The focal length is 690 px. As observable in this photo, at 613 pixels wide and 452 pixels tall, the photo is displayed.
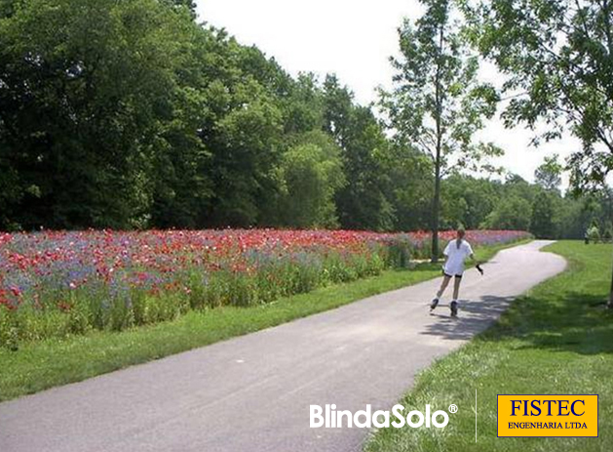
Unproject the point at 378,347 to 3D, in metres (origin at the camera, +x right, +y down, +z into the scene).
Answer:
(1.09, 1.82, 10.45)

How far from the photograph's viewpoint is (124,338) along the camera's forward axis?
10.4m

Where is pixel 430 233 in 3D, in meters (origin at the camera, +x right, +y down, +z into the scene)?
(7.68, 0.48, 42.94)

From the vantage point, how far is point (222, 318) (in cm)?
1271

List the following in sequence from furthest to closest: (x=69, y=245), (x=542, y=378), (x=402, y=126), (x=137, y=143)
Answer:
1. (x=137, y=143)
2. (x=402, y=126)
3. (x=69, y=245)
4. (x=542, y=378)

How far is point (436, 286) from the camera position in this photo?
823 inches

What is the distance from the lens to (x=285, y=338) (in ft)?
36.7

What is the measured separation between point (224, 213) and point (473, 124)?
893 inches

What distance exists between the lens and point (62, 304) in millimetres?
10672

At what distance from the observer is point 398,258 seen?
2923 centimetres

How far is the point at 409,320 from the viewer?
1349 cm

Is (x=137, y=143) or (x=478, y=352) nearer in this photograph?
(x=478, y=352)

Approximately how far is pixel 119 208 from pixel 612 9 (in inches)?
1081

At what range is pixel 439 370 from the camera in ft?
28.0

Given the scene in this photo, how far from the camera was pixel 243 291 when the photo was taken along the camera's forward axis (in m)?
15.1

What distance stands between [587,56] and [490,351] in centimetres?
853

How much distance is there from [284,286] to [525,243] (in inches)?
2446

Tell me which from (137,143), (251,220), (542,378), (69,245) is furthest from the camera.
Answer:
(251,220)

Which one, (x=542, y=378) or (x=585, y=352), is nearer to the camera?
(x=542, y=378)

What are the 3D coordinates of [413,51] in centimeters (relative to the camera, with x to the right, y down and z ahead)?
(485, -789, 3133)

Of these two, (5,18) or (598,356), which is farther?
(5,18)

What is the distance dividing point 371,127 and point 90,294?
22.6 metres

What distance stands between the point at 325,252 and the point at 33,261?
11024 mm
